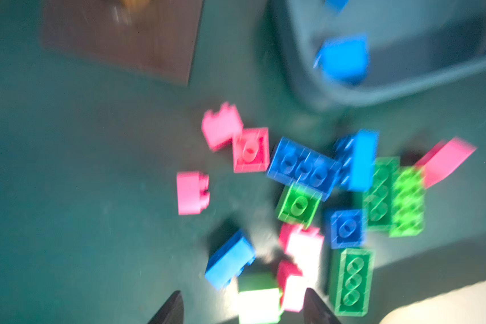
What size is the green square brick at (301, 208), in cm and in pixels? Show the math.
Actual size: about 3.7 cm
Endpoints: (279, 200), (314, 214)
Apparent size = sqrt((314 - 279)^2 + (214 - 200)^2) = 38 px
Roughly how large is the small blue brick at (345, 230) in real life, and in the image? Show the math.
Actual size: about 3.5 cm
Endpoints: (345, 210), (346, 247)
Apparent size = sqrt((346 - 345)^2 + (247 - 210)^2) = 37 px
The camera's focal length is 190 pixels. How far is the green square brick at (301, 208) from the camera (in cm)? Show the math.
Depth = focal length * actual size / apparent size = 190 * 3.7 / 38 = 18.5 cm
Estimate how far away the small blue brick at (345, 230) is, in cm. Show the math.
Depth = focal length * actual size / apparent size = 190 * 3.5 / 37 = 18.0 cm
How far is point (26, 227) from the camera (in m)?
0.195
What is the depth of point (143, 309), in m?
0.208
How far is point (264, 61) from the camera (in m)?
0.192
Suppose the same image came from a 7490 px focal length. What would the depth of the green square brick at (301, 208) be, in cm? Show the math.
Depth = focal length * actual size / apparent size = 7490 * 3.7 / 38 = 729.3 cm
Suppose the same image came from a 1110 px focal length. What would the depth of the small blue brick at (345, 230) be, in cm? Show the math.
Depth = focal length * actual size / apparent size = 1110 * 3.5 / 37 = 105.0 cm
